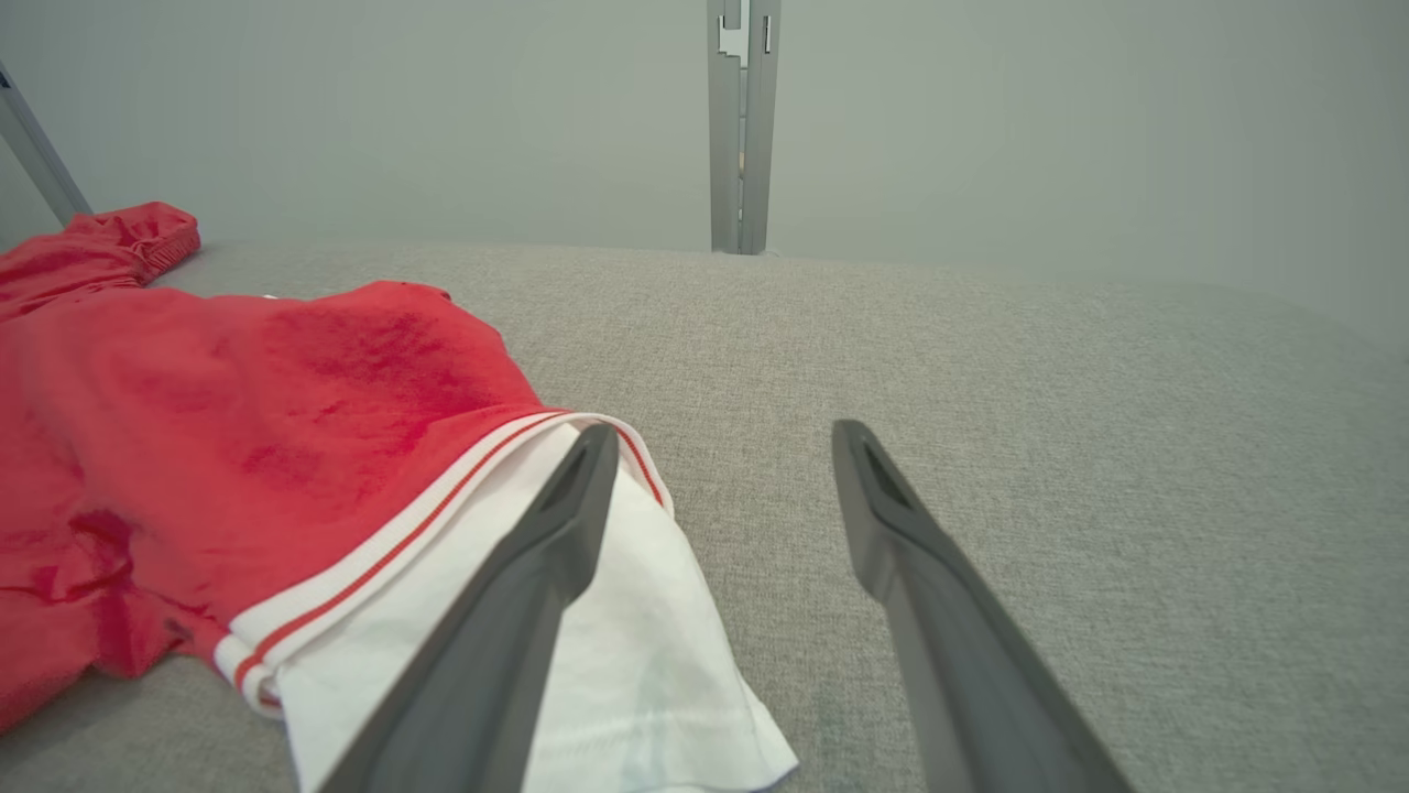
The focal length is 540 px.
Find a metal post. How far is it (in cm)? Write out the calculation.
Pixel: (743, 121)
Endpoints: (709, 127), (773, 127)
Apparent size = 773 - 709 = 64 px
Physical size ≈ 7.6 cm
Depth = focal length * physical size / apparent size = 540 * 7.6 / 64 = 64.1 cm
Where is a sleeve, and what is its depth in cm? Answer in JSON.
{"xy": [616, 661], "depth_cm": 14.6}
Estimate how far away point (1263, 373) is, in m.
0.282
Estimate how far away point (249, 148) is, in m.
0.724
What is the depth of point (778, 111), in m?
0.629
